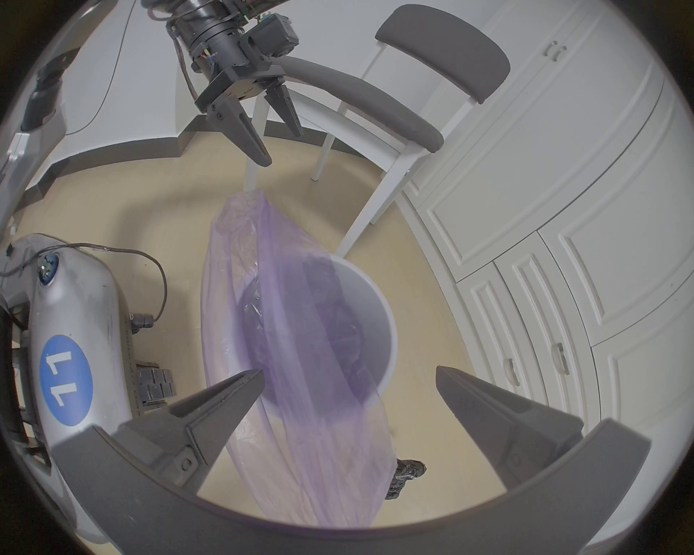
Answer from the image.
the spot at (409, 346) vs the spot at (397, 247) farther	The spot at (397, 247)
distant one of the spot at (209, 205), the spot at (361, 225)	The spot at (209, 205)
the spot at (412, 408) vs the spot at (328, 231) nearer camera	The spot at (412, 408)
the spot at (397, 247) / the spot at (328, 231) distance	31.6 centimetres
